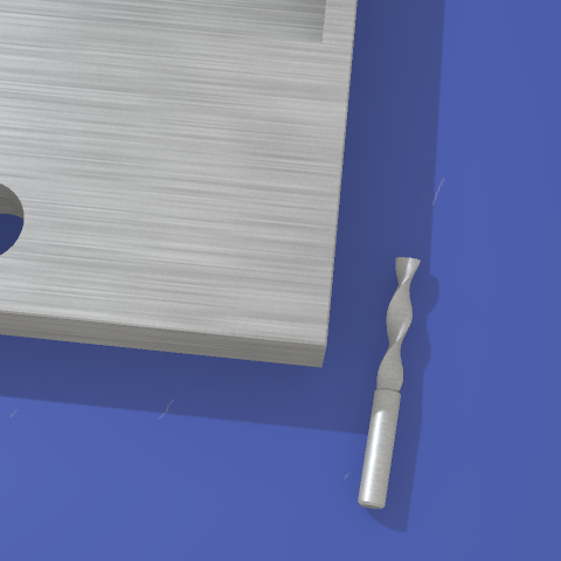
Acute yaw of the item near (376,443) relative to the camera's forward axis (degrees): 7 deg
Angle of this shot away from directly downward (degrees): 19 deg
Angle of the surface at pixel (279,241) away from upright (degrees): 90 deg
